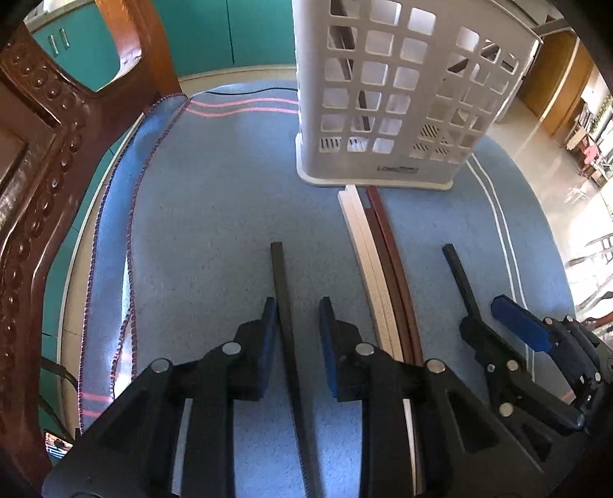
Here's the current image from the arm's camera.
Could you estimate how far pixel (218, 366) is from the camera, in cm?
6.8 cm.

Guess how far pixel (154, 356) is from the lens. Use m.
0.106 m.

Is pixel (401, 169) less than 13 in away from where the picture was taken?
Yes.

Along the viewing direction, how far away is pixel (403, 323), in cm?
11.9 cm.

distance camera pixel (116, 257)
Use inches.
4.9 in.

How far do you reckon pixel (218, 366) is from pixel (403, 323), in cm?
10.1 cm.

